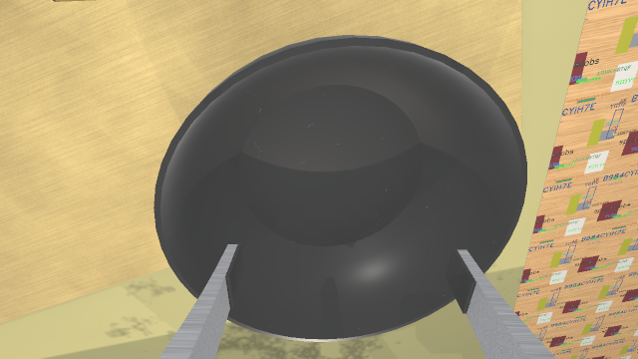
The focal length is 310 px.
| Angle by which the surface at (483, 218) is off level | 79° |
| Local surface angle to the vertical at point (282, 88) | 51° |
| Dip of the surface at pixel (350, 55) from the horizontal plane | 56° |
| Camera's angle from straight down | 31° |
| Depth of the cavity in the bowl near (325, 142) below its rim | 0.049 metres |
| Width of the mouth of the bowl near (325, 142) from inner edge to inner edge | 0.153 metres |
